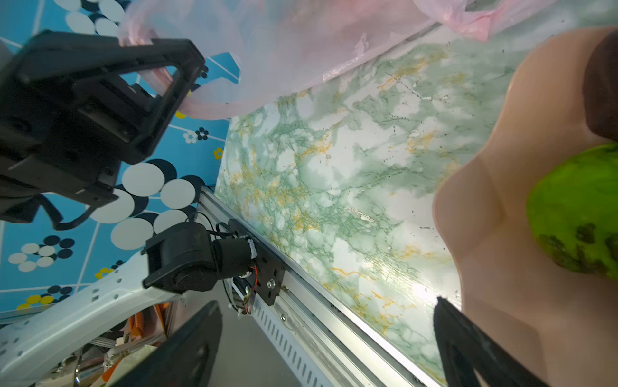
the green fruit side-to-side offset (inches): 4.6 right
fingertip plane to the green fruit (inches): 1.0
